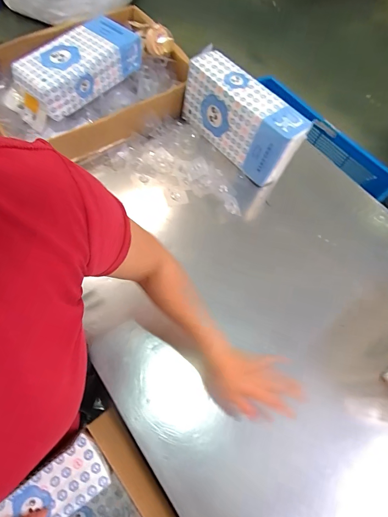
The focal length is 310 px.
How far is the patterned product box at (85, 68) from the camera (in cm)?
81.7
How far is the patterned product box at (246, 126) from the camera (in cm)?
76.5
